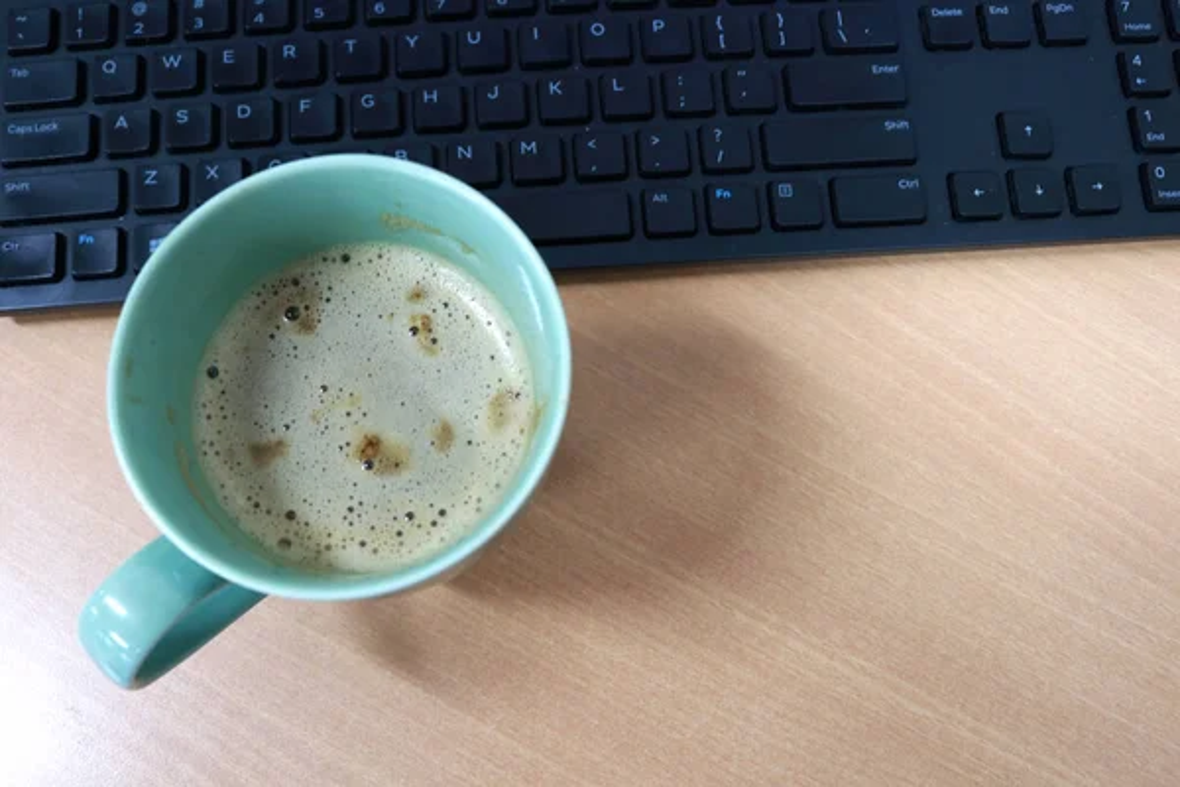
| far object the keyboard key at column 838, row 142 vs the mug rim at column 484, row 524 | The keyboard key. |
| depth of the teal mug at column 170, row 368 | 13.5 inches. |
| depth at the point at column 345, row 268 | 14.6 inches. |
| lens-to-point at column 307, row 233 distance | 14.2 inches. |
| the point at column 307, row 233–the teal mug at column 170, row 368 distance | 1.9 inches. |
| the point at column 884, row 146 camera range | 15.8 inches. |
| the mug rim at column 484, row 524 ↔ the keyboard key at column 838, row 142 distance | 6.4 inches. |
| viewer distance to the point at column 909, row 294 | 15.9 inches. |
